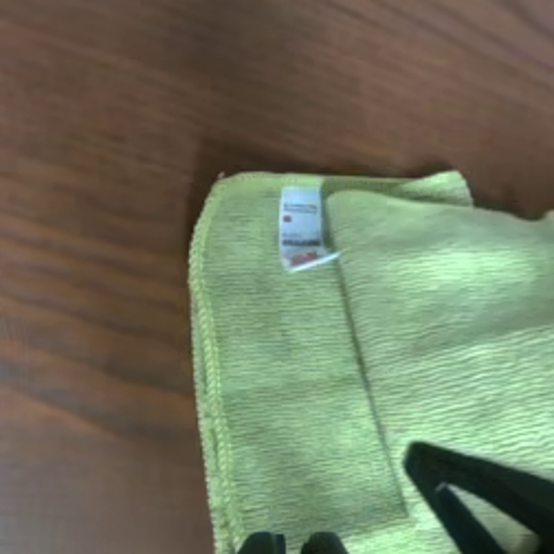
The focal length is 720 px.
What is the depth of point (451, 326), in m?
0.258
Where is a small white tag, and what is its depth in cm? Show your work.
Pixel: (297, 216)
Edges: (291, 188), (311, 267)
Size in pixels = sqrt((311 - 291)**2 + (267 - 188)**2) = 81 px
True size ~ 3.2 cm
Depth = focal length * true size / size in pixels = 720 * 3.2 / 81 = 28.4 cm
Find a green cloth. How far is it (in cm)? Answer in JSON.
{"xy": [440, 339], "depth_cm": 25.6}
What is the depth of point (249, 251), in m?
0.274
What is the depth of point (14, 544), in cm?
24.1
